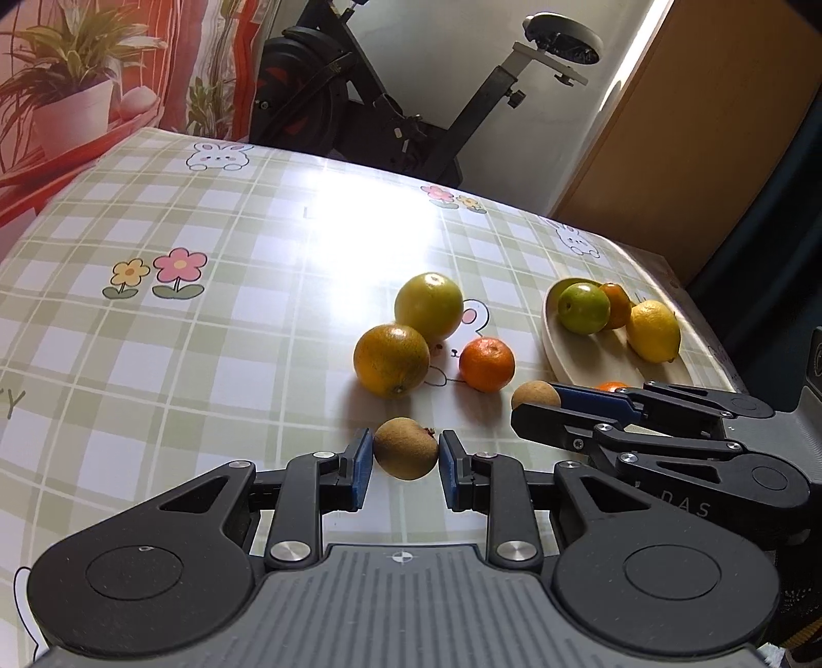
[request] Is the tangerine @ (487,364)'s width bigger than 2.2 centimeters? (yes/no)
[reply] Yes
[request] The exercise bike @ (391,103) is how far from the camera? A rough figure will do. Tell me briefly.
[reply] 74 centimeters, roughly.
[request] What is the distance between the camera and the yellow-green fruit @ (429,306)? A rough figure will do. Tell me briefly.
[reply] 23 centimeters, roughly.
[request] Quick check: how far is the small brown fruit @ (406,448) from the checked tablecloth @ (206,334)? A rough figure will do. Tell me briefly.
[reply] Close to 15 centimeters.
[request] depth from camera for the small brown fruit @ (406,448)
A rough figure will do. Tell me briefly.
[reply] The camera is 14 centimeters from the small brown fruit @ (406,448).
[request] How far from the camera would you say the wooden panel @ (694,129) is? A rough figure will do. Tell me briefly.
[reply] Maybe 42 centimeters.
